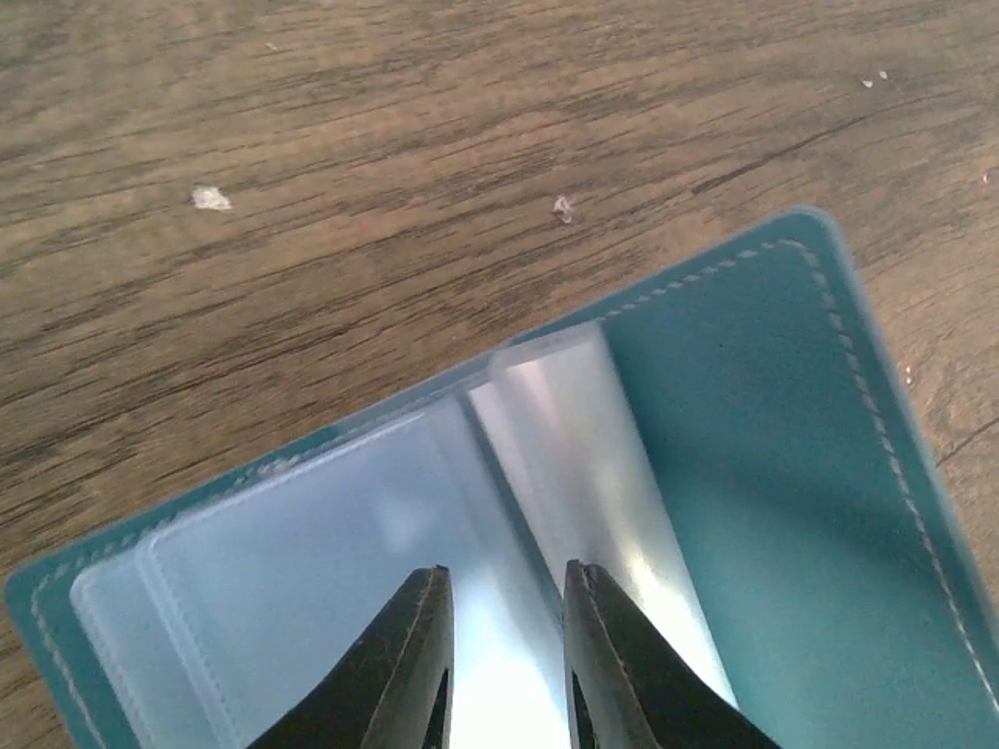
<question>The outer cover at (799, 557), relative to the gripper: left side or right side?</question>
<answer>right</answer>
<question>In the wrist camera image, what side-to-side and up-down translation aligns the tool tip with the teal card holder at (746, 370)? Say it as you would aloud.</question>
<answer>right four centimetres; up three centimetres</answer>
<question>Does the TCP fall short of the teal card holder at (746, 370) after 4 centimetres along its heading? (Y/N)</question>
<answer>N</answer>
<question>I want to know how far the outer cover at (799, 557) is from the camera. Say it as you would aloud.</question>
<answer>ten centimetres</answer>
